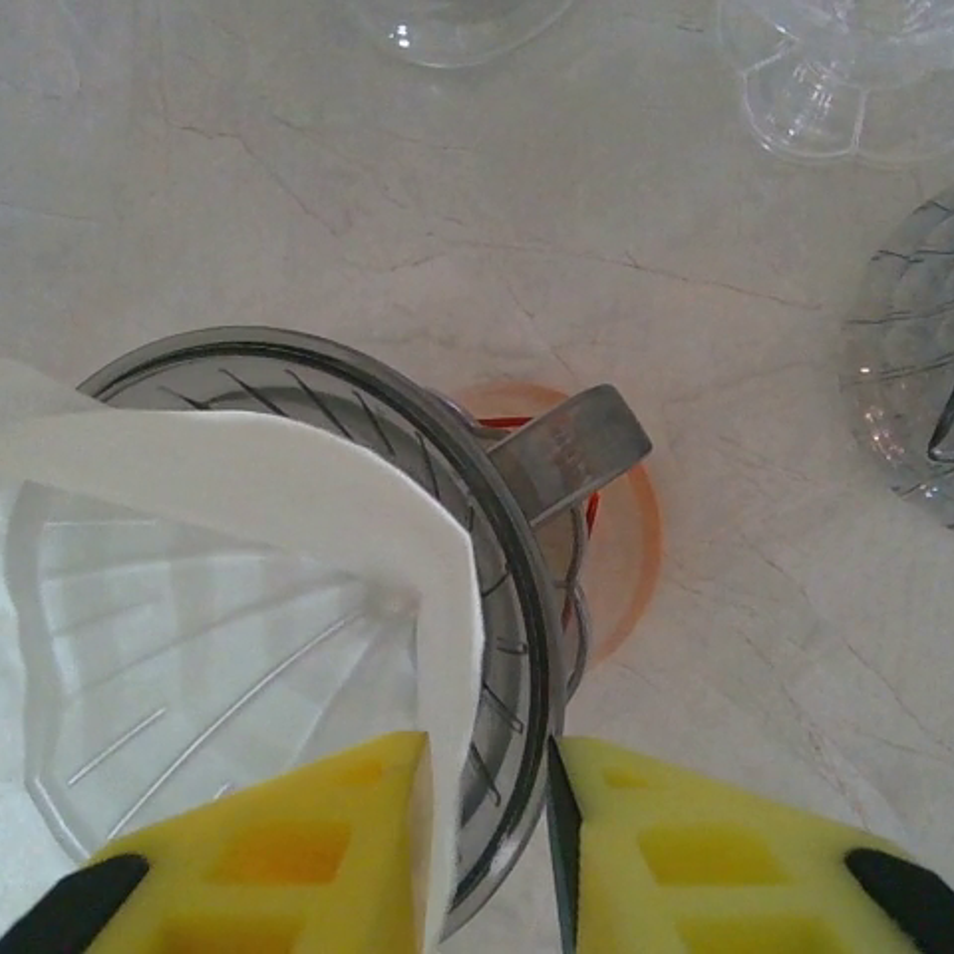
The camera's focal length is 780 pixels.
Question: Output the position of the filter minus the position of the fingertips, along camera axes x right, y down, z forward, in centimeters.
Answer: (-4.0, -3.2, 2.7)

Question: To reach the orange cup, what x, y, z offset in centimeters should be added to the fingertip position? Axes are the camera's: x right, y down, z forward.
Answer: (4.8, -1.6, 17.5)

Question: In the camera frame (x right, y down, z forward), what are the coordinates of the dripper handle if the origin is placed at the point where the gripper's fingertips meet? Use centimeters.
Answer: (1.2, -4.1, 2.8)

